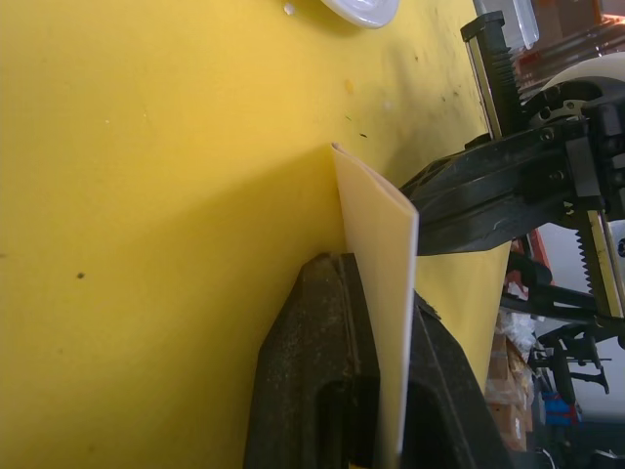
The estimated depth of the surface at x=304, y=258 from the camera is 0.09 m.
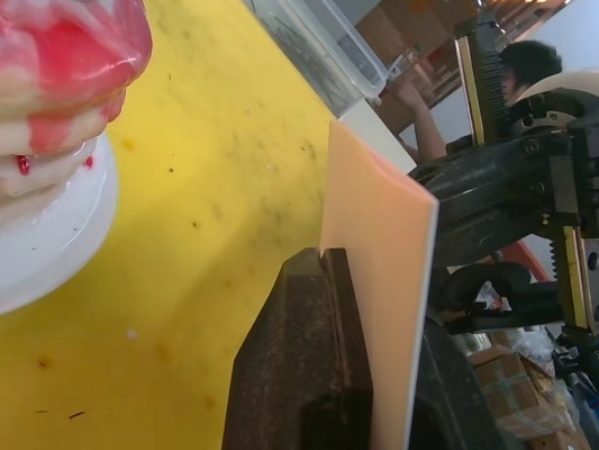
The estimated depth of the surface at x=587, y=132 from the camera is 0.13 m.
